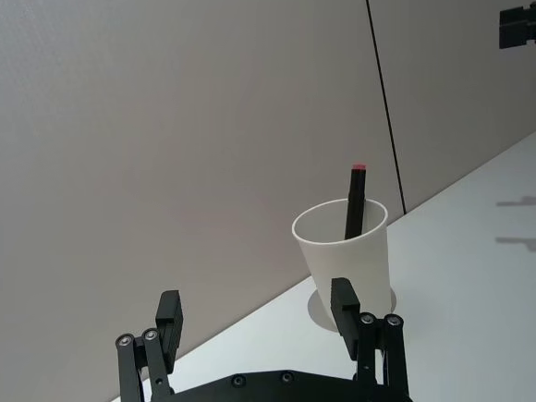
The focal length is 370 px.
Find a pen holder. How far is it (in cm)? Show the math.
Position in the image: (358, 259)
Edges: (306, 260), (387, 257)
Size in the image = √((387 − 306)² + (260 − 257)²) = 81 px
Actual size ≈ 7.1 cm
Distance from the camera = focal length × actual size ÷ size in the image = 370 × 7.1 ÷ 81 = 32.4 cm
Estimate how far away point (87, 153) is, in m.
0.32
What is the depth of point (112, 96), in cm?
32.4
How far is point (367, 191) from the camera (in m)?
0.49
